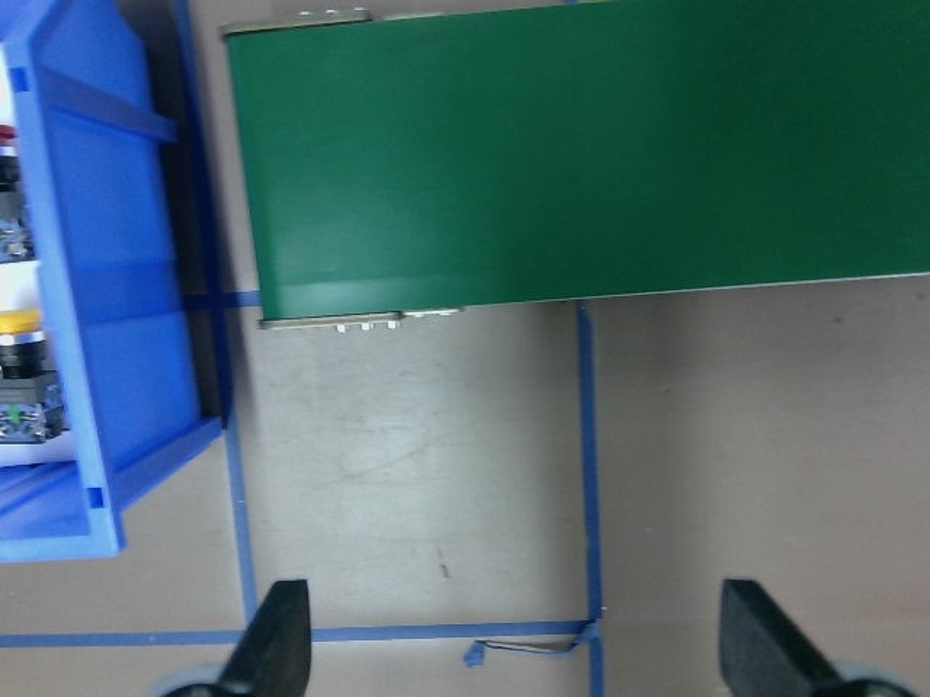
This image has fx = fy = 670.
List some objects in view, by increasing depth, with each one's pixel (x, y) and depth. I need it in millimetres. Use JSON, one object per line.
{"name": "blue plastic bin", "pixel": [90, 137], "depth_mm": 342}
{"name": "green board", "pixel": [624, 145], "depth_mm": 355}

